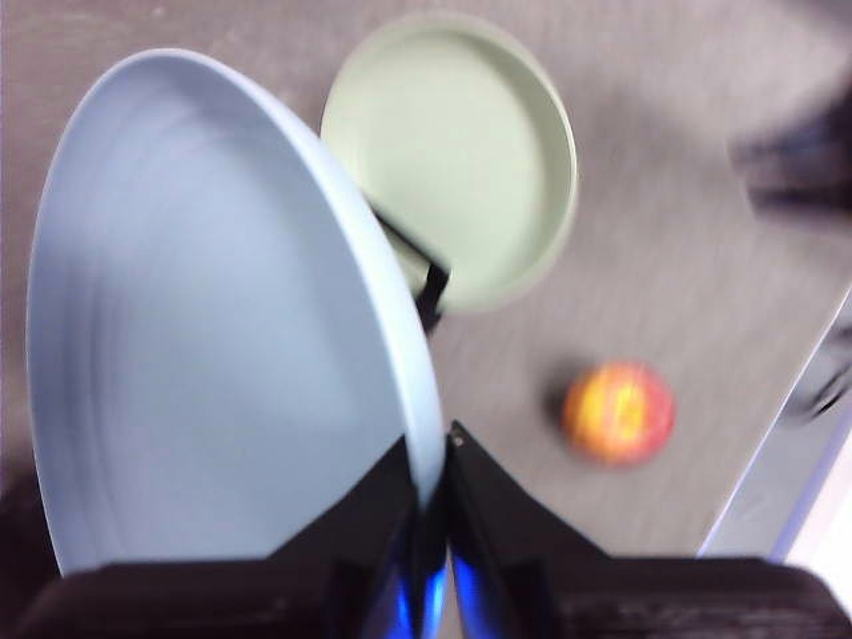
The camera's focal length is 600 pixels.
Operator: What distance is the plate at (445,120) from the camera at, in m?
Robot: About 0.435 m.
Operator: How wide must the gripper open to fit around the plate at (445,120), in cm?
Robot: Looks like 15.4 cm.
